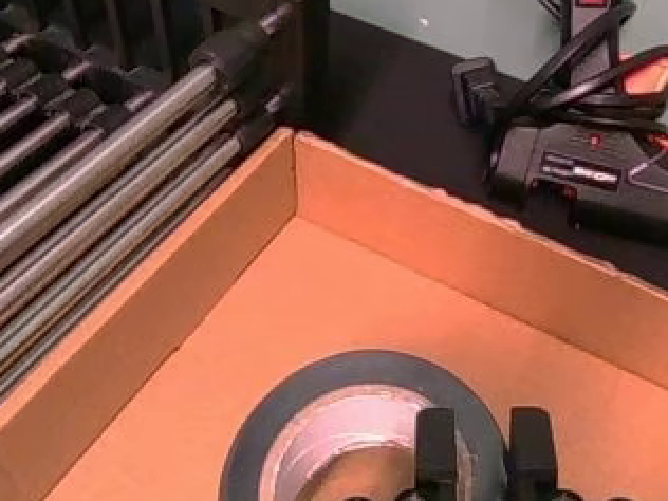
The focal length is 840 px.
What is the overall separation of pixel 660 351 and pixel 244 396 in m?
0.13

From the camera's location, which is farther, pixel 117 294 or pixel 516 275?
pixel 516 275

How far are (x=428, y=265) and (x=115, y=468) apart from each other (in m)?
0.11

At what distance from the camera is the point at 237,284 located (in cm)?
28.6

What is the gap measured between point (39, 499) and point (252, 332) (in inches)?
2.92

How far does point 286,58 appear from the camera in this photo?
26.2 centimetres

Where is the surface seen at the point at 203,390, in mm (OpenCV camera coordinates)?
(-38, 41, 261)

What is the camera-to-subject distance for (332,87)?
0.36 meters

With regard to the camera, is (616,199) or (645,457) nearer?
(645,457)

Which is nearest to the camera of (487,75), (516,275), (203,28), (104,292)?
(104,292)

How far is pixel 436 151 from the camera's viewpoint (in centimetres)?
33.0

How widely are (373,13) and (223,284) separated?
0.553 feet

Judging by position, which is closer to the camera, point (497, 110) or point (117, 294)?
point (117, 294)

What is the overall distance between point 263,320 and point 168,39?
0.346 feet

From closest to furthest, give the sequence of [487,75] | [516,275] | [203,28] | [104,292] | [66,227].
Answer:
[66,227]
[104,292]
[516,275]
[203,28]
[487,75]

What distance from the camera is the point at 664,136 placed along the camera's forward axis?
0.941 feet

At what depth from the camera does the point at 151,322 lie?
0.25m

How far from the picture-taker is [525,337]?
10.68 inches

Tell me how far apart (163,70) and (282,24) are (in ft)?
0.27

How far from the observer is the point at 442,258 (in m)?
0.28

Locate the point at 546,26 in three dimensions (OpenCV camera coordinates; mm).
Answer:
(88, -93, 332)

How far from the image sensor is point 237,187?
0.26m

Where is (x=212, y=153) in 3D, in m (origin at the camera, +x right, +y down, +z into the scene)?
(-0.036, -0.030, 0.259)
